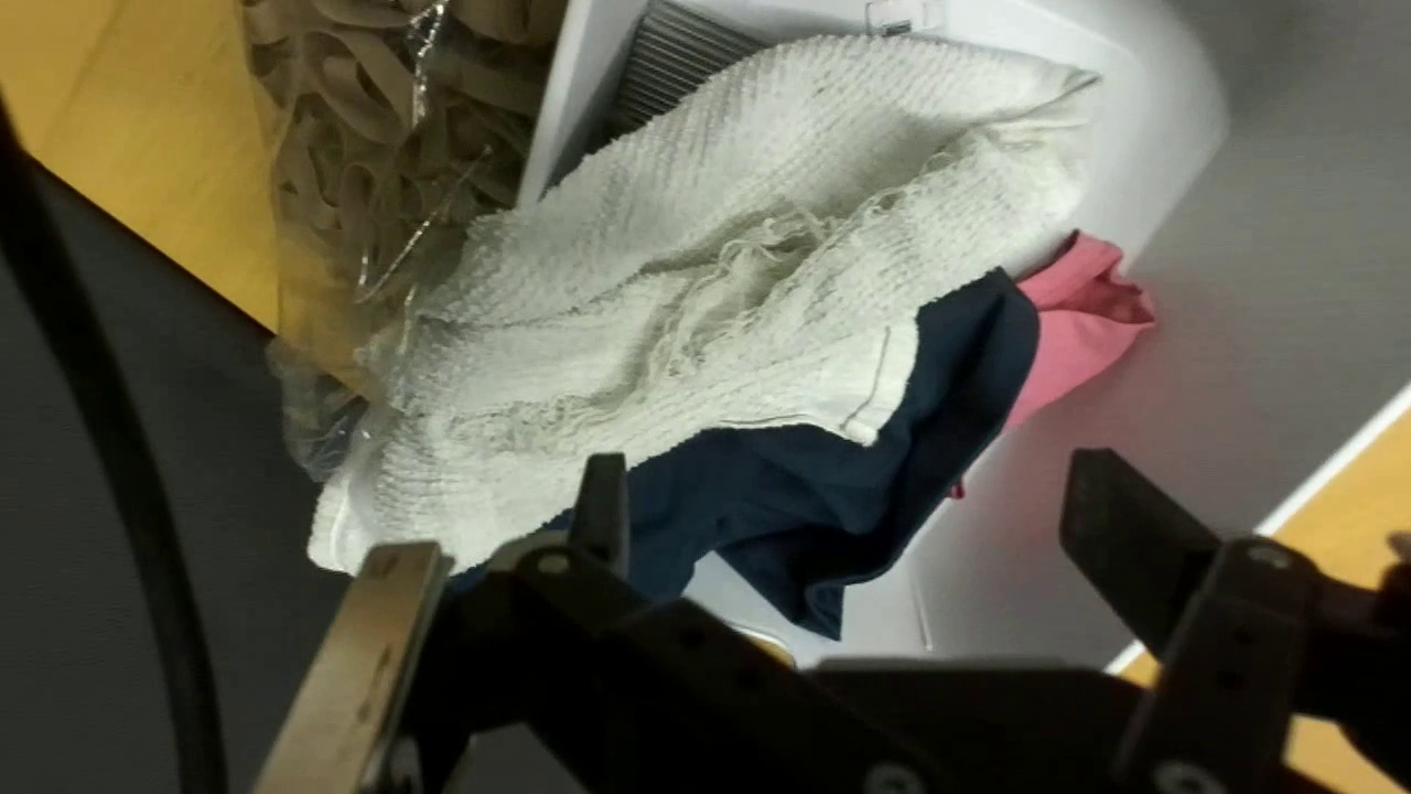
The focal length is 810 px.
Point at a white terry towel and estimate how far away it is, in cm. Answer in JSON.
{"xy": [684, 301], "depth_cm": 29.3}
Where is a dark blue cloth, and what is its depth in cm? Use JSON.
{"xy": [786, 497], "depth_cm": 40.2}
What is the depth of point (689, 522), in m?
0.395
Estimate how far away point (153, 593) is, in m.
0.481
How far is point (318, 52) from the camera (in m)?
0.287
